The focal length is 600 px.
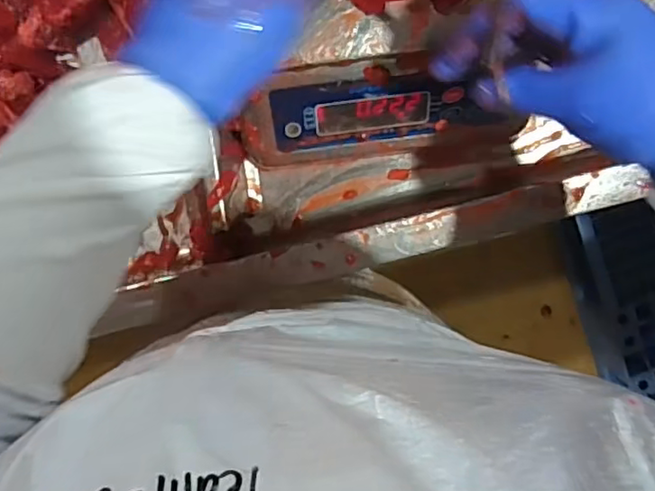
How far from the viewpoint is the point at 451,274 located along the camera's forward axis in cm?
138.8

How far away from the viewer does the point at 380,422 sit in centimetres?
21.5

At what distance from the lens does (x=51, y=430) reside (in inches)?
8.49

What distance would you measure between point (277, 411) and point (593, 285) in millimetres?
1088

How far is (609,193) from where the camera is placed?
0.500 meters

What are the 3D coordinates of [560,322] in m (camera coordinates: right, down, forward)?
(0.505, 0.160, 1.331)

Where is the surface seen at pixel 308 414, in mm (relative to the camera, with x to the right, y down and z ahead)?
(-6, 56, 215)

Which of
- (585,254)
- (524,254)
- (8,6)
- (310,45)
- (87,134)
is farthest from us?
(524,254)

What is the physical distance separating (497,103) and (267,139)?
0.608ft

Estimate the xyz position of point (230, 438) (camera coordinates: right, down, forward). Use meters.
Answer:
(-0.031, 0.061, 0.203)

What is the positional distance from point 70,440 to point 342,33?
28.0 cm

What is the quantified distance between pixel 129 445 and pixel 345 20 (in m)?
0.282

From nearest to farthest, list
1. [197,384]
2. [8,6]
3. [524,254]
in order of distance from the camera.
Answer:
[197,384] → [8,6] → [524,254]

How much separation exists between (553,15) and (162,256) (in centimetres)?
36.3

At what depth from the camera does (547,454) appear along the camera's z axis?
8.36 inches

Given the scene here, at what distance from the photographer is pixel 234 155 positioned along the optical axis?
1.601ft

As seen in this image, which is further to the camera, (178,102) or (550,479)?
(178,102)

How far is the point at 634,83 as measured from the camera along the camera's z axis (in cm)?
29.8

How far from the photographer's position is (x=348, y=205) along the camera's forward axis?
52.4cm

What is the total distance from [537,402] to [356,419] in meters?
0.081

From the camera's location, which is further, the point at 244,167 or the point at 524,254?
the point at 524,254

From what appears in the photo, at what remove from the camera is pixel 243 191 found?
507 millimetres

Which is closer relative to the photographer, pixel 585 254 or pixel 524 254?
pixel 585 254
